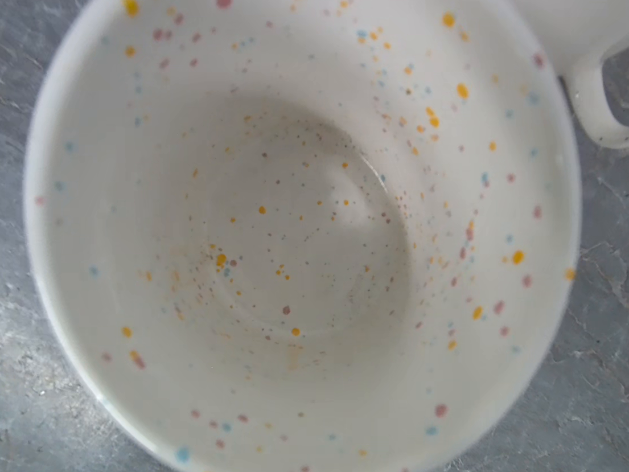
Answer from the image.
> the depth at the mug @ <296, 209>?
5.5 inches.
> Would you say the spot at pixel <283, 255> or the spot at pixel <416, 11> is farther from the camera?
The spot at pixel <283, 255>.
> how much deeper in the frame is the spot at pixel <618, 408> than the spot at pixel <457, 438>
6.3 inches.
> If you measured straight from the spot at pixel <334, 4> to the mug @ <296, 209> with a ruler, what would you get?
2.9 inches.
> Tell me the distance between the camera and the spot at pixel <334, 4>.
2.9 inches.
